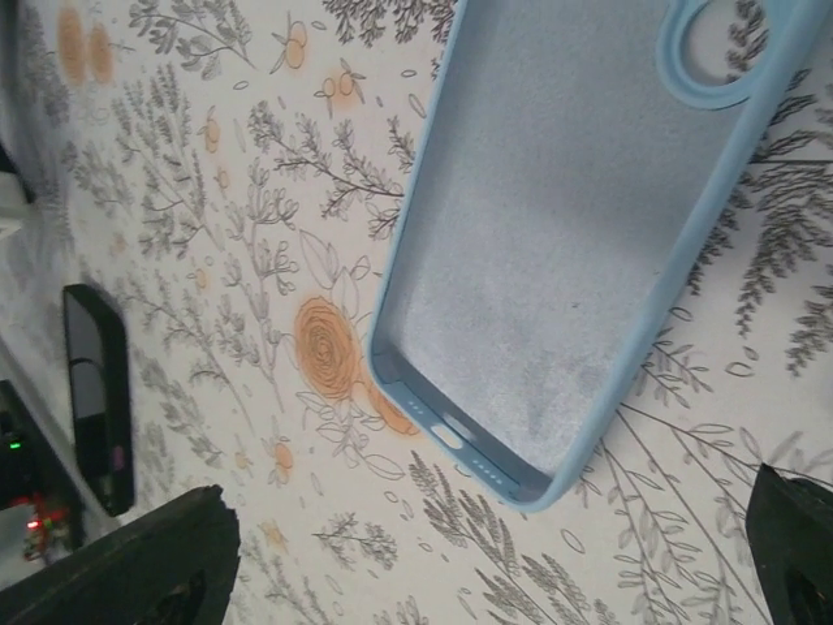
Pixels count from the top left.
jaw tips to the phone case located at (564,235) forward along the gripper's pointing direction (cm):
6.2
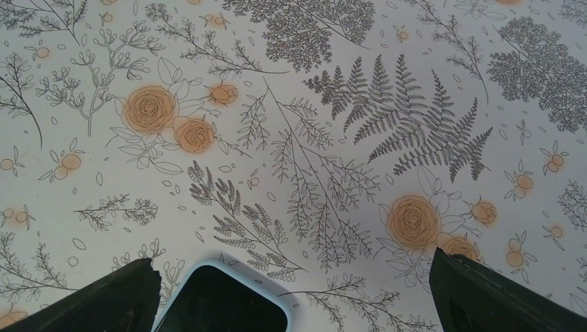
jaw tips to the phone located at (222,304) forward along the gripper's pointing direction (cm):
6.2
